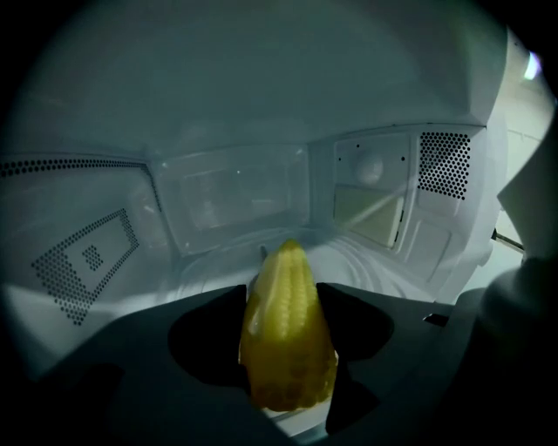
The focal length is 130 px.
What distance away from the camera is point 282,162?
247mm

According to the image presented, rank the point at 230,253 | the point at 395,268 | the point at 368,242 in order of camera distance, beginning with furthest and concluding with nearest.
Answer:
1. the point at 230,253
2. the point at 368,242
3. the point at 395,268

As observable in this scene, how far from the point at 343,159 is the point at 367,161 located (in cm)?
4.5

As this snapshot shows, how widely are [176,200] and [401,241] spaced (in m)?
0.337

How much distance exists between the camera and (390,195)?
0.421 feet

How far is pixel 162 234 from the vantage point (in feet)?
0.579

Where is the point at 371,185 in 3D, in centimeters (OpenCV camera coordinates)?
(12.1, -5.0, 15.1)

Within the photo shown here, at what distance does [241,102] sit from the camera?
0.107m

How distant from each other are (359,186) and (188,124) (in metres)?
0.239

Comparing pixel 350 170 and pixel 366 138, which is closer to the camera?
pixel 366 138

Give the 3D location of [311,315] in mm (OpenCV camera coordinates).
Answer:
(19, 58, 71)

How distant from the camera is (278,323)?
67 millimetres

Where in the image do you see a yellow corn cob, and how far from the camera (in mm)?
(288, 335), 63 mm

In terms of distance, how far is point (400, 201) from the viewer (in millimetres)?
117

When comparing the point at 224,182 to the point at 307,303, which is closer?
the point at 307,303

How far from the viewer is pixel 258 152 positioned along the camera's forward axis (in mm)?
222

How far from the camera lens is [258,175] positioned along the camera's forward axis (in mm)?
238

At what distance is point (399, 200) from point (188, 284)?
0.281m
